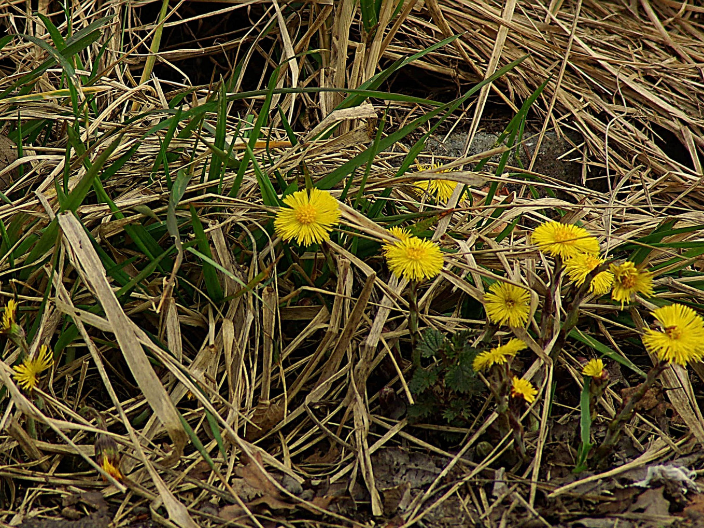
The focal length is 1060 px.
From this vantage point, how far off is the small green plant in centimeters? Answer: 50.2
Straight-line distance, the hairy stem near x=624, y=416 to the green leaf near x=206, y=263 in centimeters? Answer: 21.5
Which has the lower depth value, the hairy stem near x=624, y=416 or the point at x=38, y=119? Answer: hairy stem near x=624, y=416
